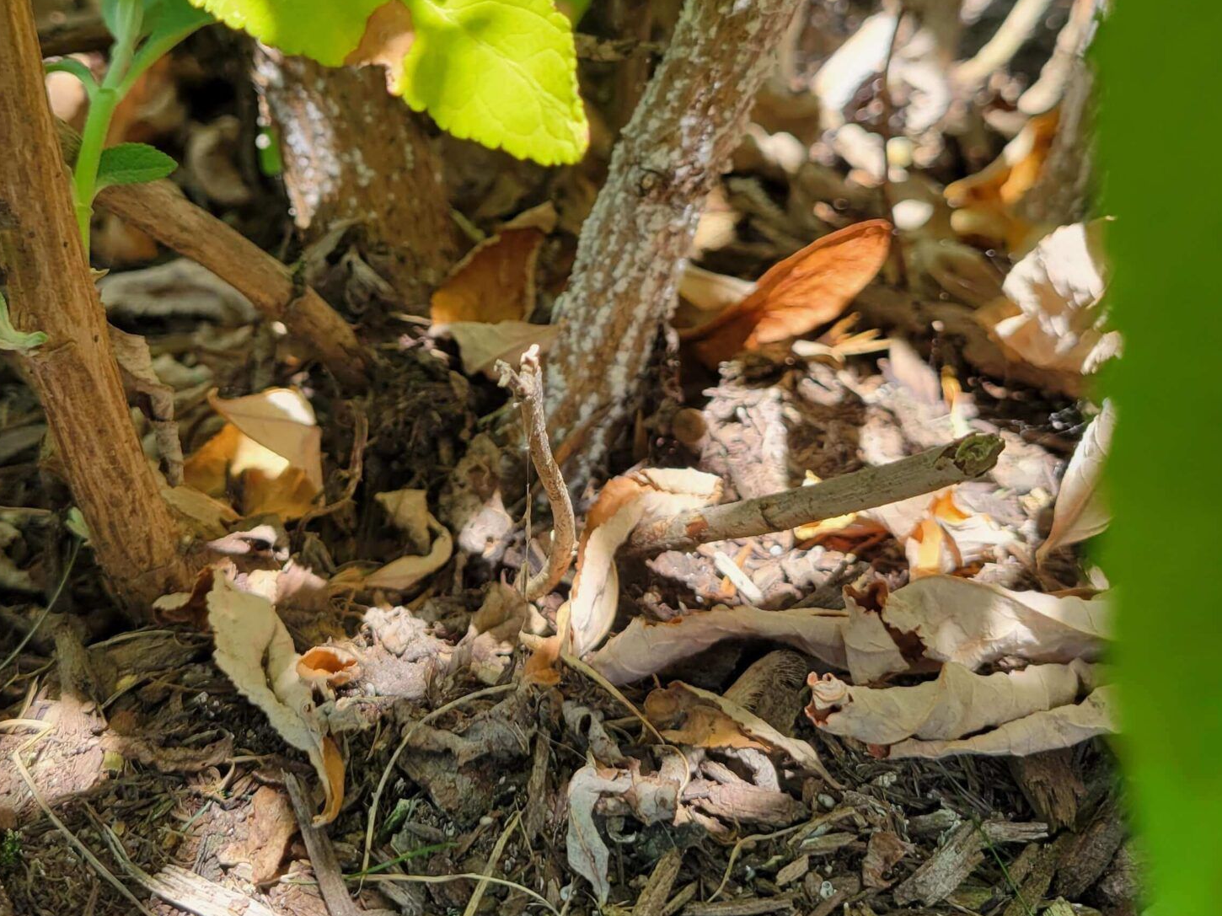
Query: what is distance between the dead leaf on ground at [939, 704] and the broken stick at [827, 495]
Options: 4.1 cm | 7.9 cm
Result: 4.1 cm
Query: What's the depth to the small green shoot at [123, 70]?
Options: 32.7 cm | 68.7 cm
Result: 32.7 cm
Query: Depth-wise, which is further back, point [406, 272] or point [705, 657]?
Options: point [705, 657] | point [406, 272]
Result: point [406, 272]
